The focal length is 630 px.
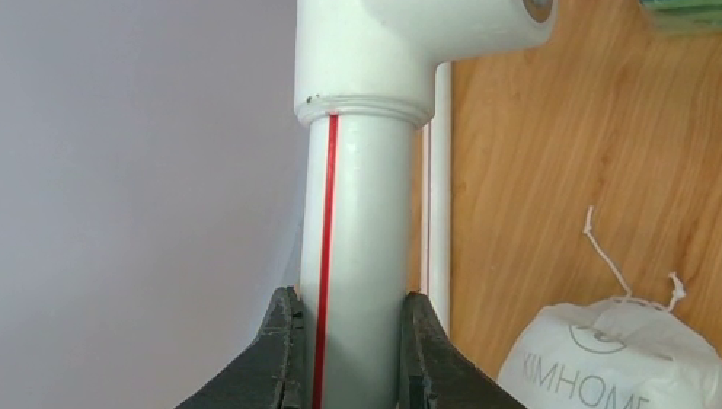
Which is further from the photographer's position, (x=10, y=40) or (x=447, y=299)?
(x=447, y=299)

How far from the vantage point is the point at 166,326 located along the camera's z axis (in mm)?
590

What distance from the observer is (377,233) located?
13.6 cm

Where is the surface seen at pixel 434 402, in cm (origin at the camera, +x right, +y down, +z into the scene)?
(1.0, 2.7, 8.5)

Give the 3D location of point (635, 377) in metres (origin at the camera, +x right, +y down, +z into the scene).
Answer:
(0.156, 0.098, 0.350)

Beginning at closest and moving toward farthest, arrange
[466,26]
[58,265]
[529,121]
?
[466,26] → [58,265] → [529,121]

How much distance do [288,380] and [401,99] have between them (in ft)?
0.223

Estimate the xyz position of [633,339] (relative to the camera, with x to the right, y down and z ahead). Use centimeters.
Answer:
(17.2, 8.5, 39.0)

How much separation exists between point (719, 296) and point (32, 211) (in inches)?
19.60

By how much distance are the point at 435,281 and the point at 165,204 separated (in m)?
0.246

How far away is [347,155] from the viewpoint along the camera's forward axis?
0.451 feet

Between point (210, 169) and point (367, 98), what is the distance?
46.2 cm

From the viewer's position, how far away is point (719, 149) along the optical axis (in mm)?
443

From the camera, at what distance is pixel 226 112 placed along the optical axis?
22.57 inches

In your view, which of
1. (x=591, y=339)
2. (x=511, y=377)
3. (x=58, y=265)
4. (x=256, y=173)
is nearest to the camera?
(x=591, y=339)

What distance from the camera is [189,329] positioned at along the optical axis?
61.3 cm

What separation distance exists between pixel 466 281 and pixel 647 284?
14.8 centimetres

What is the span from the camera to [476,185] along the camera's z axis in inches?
21.76

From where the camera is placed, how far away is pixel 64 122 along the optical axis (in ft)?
1.533

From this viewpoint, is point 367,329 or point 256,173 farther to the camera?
point 256,173

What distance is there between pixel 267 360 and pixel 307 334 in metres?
0.034

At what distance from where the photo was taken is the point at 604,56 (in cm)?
50.2

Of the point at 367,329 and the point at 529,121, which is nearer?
the point at 367,329
